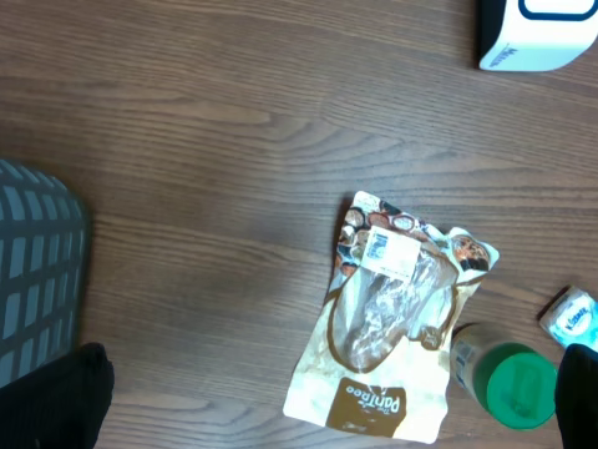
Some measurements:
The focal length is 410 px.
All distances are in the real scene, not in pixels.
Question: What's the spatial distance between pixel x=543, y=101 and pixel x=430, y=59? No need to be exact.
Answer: That's roughly 12 cm.

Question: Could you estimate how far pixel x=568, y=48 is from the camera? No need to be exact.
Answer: Estimated at 34 cm.

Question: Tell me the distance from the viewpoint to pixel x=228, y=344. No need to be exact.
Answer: It's about 40 cm away.

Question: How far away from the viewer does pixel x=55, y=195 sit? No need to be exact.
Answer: About 31 cm from the camera.

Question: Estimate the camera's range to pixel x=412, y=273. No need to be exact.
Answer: I'd estimate 37 cm.

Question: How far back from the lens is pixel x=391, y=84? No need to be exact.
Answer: Somewhere near 39 cm.

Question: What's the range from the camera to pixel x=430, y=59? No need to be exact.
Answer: It's 39 cm away.

